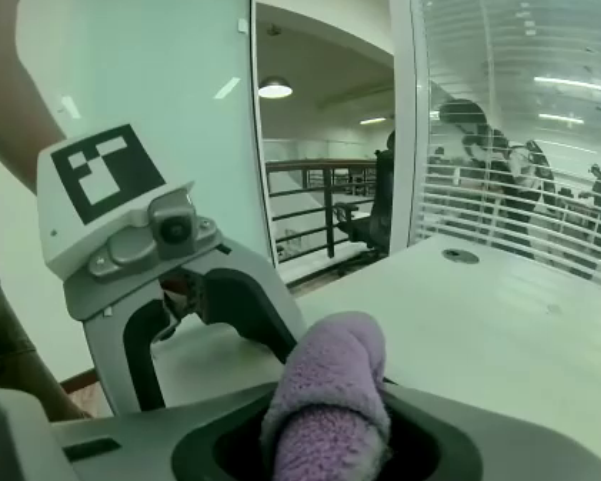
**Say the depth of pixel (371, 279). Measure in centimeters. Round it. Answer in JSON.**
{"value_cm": 28}

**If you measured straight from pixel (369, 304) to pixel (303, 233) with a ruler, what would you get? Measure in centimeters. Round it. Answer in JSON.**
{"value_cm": 190}

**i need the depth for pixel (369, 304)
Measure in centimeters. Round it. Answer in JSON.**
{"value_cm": 23}

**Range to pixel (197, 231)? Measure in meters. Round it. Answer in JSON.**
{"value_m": 0.14}

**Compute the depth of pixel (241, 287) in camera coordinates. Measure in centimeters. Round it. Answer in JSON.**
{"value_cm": 15}

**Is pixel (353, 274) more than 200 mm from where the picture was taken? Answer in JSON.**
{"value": true}

